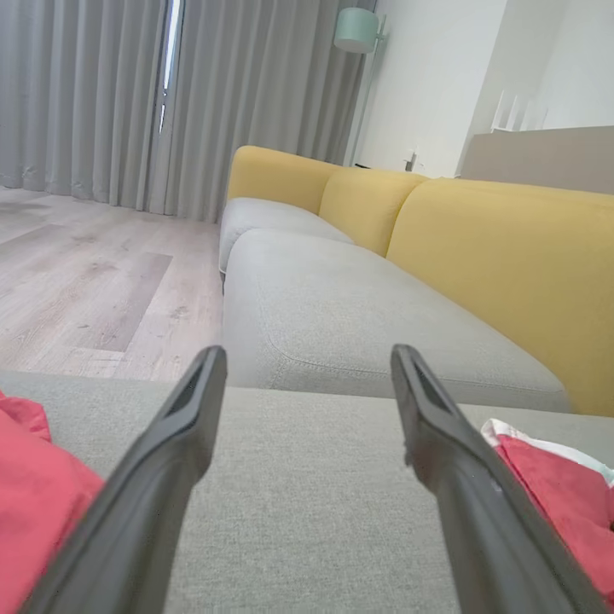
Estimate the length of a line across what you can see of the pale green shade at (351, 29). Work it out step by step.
Actual size ≈ 30.4 cm
Edge pixels: (335, 27), (380, 33)
Size in the image = √((380 - 335)² + (33 - 27)²) = 45 px
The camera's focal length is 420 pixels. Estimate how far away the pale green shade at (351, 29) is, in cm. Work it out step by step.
Depth = focal length × actual size / size in the image = 420 × 30.4 / 45 = 283.7 cm
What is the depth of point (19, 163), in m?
3.072
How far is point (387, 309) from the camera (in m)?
0.790
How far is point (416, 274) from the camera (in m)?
1.423
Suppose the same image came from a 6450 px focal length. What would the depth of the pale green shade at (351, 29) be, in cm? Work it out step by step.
Depth = focal length × actual size / size in the image = 6450 × 30.4 / 45 = 4357.3 cm
